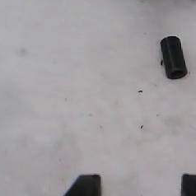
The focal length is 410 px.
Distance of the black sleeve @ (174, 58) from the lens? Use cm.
About 33.8 cm
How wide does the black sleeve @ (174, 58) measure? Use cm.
About 1.7 cm
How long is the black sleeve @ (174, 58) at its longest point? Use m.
About 0.036 m
